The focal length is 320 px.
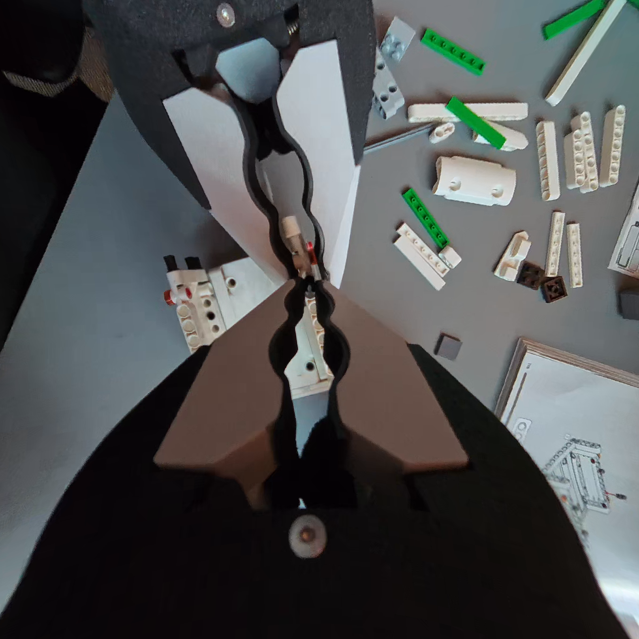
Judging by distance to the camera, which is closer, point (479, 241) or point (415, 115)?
point (415, 115)

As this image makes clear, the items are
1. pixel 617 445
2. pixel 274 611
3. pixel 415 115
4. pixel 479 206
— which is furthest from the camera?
pixel 617 445

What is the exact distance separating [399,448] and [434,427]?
0.034ft

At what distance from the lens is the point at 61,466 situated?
20.9 centimetres

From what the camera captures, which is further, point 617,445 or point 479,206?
point 617,445

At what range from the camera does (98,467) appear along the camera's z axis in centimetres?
6.3

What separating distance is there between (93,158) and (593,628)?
27.6 cm

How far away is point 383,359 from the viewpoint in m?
0.091

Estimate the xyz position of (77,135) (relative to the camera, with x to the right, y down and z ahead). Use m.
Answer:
(-0.178, -0.135, 0.228)

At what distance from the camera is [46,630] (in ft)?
0.133

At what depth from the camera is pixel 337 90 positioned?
0.114 m

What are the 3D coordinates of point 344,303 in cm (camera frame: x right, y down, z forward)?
(0.9, -0.6, 11.6)

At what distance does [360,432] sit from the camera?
7.0cm

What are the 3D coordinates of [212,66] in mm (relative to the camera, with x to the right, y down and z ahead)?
(-39, -93, 115)

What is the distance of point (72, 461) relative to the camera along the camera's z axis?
0.688 ft

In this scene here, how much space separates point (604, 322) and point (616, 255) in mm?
53

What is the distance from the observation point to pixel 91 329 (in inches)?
8.06

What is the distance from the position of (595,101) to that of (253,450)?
1.107 ft

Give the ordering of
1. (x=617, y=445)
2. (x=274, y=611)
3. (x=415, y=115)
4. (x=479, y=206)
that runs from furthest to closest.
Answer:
1. (x=617, y=445)
2. (x=479, y=206)
3. (x=415, y=115)
4. (x=274, y=611)

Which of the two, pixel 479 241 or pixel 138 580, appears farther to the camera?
pixel 479 241

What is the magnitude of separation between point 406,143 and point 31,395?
0.303 m

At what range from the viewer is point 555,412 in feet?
0.830

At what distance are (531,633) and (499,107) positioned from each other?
278mm
